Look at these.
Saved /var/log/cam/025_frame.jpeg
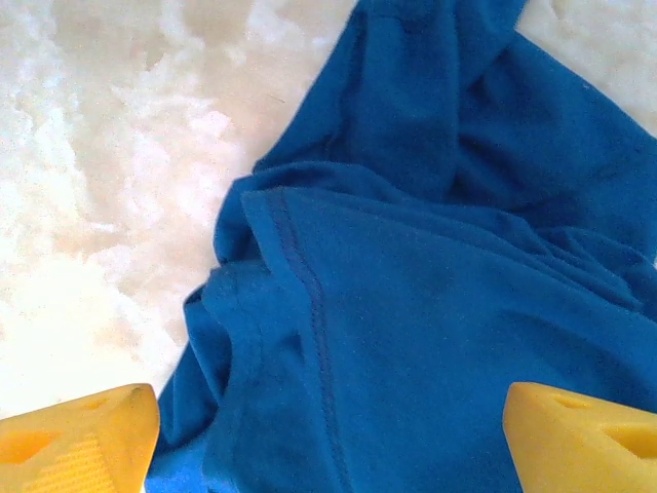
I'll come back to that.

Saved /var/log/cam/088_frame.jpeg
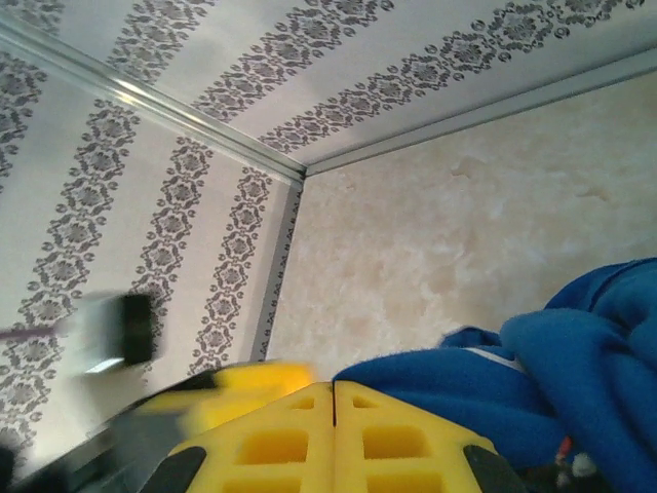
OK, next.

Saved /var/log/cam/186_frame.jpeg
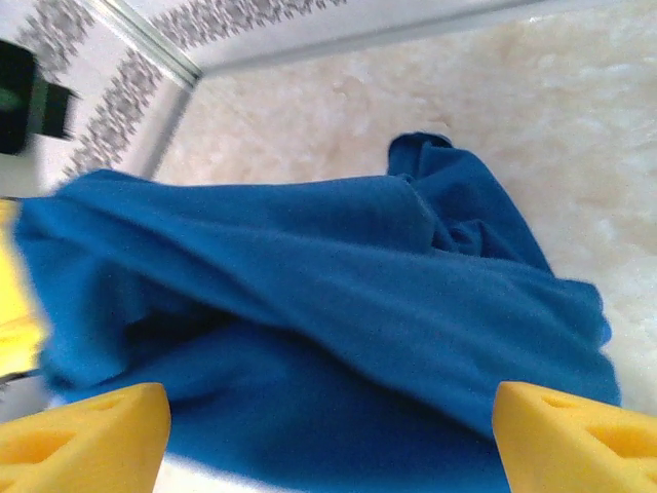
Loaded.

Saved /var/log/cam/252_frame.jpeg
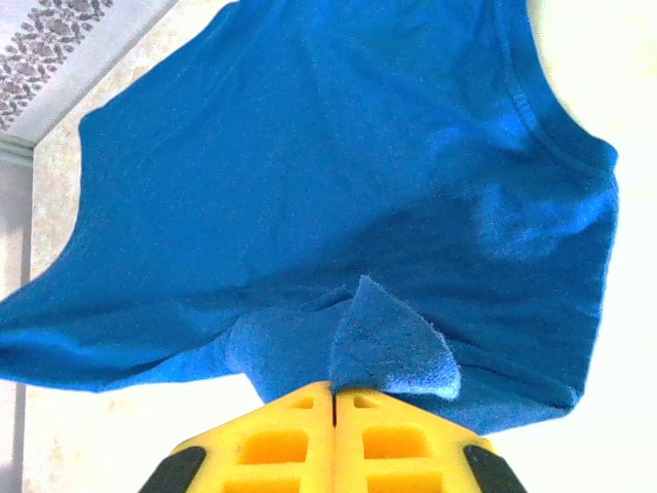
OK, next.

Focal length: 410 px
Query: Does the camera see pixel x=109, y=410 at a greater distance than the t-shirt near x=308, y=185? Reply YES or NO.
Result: YES
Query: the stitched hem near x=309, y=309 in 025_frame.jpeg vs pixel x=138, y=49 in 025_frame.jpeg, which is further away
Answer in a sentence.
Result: Of the stitched hem near x=309, y=309 in 025_frame.jpeg and pixel x=138, y=49 in 025_frame.jpeg, the more remote from the camera is pixel x=138, y=49 in 025_frame.jpeg.
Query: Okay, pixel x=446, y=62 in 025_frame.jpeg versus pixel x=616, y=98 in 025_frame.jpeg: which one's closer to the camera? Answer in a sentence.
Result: When pixel x=446, y=62 in 025_frame.jpeg and pixel x=616, y=98 in 025_frame.jpeg are compared by distance to the camera, the closer is pixel x=446, y=62 in 025_frame.jpeg.
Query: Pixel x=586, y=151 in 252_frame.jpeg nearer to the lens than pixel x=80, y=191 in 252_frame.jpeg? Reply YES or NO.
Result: YES
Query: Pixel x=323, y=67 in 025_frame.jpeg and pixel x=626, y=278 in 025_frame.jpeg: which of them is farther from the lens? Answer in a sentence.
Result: Of pixel x=323, y=67 in 025_frame.jpeg and pixel x=626, y=278 in 025_frame.jpeg, the one farther from the camera is pixel x=323, y=67 in 025_frame.jpeg.
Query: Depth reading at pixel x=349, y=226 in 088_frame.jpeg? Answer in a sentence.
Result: The distance between the lens and pixel x=349, y=226 in 088_frame.jpeg is 25.4 in.
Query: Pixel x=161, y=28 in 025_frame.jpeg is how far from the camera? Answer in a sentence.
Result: By my estimate, pixel x=161, y=28 in 025_frame.jpeg is 8.7 in from the camera.
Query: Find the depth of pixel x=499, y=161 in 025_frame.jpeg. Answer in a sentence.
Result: The scene depth at pixel x=499, y=161 in 025_frame.jpeg is 7.7 in.
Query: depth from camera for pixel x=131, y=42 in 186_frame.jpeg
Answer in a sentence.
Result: The distance between the camera and pixel x=131, y=42 in 186_frame.jpeg comes out to 27.7 in.
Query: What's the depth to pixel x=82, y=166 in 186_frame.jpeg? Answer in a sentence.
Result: Pixel x=82, y=166 in 186_frame.jpeg has a depth from the camera of 26.8 in.
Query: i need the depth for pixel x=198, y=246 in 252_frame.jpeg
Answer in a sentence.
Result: The camera is separated from pixel x=198, y=246 in 252_frame.jpeg by 17.1 in.
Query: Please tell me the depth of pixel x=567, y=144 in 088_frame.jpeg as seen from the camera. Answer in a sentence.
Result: In camera coordinates, pixel x=567, y=144 in 088_frame.jpeg has a depth of 16.0 in.
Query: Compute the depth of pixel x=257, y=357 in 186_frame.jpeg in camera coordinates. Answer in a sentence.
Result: The scene depth at pixel x=257, y=357 in 186_frame.jpeg is 4.5 in.
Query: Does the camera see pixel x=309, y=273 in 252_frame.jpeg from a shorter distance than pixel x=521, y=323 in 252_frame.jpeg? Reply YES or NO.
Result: NO
